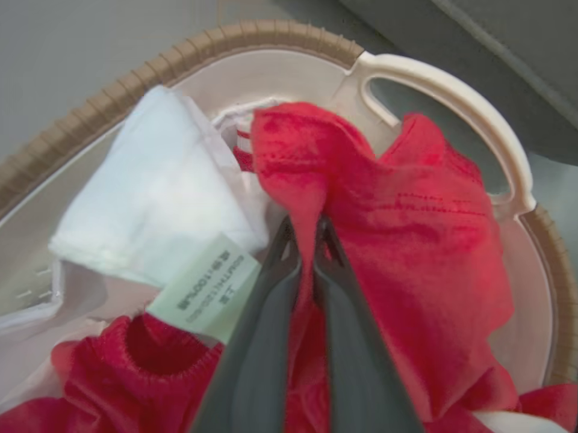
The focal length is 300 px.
Q1. Can you tell how far the point at <534, 33> is from the camera? Tell me briefly.
A1. It's about 19.1 cm away.

Q2. Can you tell how far the point at <556, 307> is from the camera? Tell me briefly.
A2. It's about 12.7 cm away.

Q3. Can you tell how far the point at <34, 79> is from the camera? Tell me briefly.
A3. It's about 27.2 cm away.

Q4. Can you tell how far the point at <23, 299> is from the camera? Tell me briefly.
A4. It's about 13.9 cm away.

Q5. Can you tell how far the point at <52, 141> is from the camera? Tell me briefly.
A5. It's about 12.4 cm away.

Q6. Can you tell how far the point at <538, 252> is from the camera? Tell me briefly.
A6. It's about 13.4 cm away.

Q7. Give me the direct distance from the point at <23, 299> to the point at <537, 242>. Tell me briefly.
A7. Just about 25.5 cm.

